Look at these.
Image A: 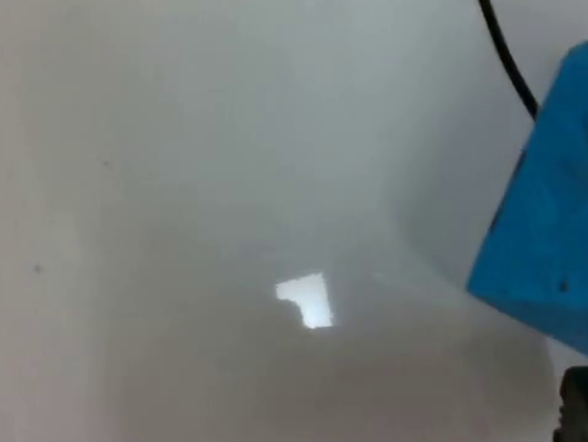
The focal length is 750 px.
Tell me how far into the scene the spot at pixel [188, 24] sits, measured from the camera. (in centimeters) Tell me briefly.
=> It's roughly 12.8 cm from the lens.
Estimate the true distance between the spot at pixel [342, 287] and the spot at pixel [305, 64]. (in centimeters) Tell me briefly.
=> It comes to 4.0 cm.
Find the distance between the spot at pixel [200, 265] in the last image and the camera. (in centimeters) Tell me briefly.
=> Close to 12.7 cm.
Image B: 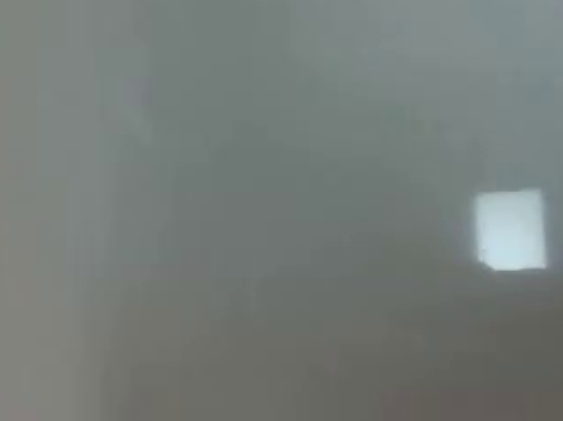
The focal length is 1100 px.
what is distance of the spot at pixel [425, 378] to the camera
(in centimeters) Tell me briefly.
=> Roughly 12.4 cm.
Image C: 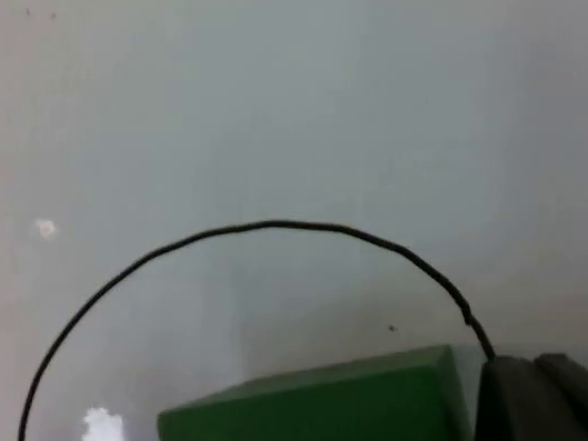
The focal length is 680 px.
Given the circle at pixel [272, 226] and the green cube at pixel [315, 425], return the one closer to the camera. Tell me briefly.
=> Should be the green cube.
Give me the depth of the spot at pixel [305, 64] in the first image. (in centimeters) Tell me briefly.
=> I'd estimate 13.3 cm.
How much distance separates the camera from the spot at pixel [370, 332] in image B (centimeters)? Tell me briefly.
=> Around 12.4 cm.
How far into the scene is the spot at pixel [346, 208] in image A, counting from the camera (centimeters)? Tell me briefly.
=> Approximately 13.4 cm.
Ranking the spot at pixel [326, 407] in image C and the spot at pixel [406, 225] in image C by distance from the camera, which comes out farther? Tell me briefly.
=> It's the spot at pixel [406, 225] in image C.
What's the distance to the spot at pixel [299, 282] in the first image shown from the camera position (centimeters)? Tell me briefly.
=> 13.1 cm.
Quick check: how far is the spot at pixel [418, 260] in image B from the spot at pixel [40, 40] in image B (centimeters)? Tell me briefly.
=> Roughly 4.8 cm.
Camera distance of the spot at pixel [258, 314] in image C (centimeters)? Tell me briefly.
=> It's about 17.5 cm away.
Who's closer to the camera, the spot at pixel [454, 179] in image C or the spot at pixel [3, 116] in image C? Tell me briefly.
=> Should be the spot at pixel [454, 179] in image C.
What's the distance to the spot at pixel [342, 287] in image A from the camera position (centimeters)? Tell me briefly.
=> It's about 13.3 cm away.
